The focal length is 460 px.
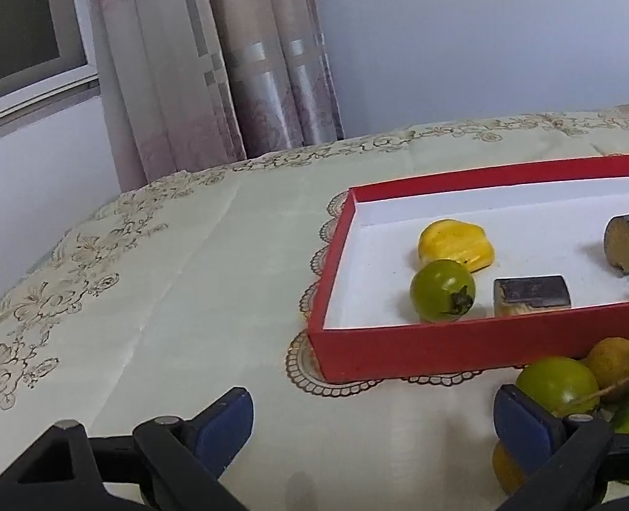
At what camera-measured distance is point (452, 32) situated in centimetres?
108.1

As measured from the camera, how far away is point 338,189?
1.552ft

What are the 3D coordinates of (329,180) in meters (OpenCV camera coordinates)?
(0.016, -0.083, 0.500)

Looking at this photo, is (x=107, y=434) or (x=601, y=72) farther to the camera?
(x=601, y=72)

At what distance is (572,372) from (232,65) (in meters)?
0.914

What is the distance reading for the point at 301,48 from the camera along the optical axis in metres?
1.094

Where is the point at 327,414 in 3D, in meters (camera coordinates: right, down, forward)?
(0.005, 0.074, 0.205)

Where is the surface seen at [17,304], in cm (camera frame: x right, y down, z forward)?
(-32.8, 4.7, 42.1)

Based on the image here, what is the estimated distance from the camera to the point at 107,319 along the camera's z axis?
343 mm

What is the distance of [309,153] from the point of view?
610 millimetres

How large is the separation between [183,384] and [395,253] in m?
0.170

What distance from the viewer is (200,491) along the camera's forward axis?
0.232 feet

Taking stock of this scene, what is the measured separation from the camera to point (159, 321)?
318mm

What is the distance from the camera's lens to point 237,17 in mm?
852

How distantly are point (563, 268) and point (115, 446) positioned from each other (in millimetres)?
261

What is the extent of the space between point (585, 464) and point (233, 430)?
9.4cm

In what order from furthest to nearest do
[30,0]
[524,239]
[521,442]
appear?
[30,0] → [524,239] → [521,442]

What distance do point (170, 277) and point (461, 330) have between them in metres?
0.269

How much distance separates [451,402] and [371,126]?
1235 millimetres

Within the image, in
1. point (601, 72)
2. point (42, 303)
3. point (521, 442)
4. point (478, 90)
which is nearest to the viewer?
point (521, 442)

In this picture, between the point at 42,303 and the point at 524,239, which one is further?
the point at 42,303

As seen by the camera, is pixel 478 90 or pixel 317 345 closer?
pixel 317 345

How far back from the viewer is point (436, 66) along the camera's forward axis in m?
1.151
